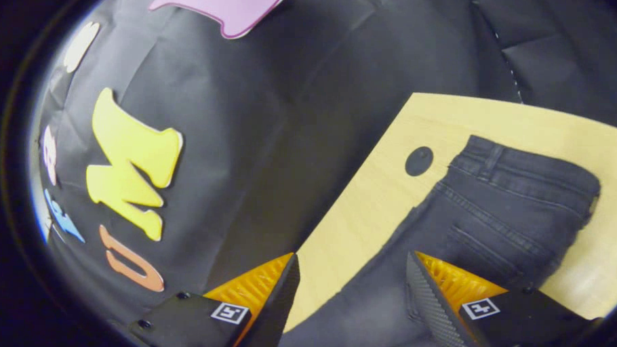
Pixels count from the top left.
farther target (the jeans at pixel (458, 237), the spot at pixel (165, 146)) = the spot at pixel (165, 146)
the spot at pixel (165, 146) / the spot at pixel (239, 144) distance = 18.0 centimeters
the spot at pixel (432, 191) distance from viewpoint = 23.6 centimeters
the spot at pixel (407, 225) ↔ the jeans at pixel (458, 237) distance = 8.1 centimeters
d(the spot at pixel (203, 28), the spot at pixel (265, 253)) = 60.7 centimeters
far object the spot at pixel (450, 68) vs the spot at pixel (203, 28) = the spot at pixel (450, 68)
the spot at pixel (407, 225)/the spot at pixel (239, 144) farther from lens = the spot at pixel (239, 144)
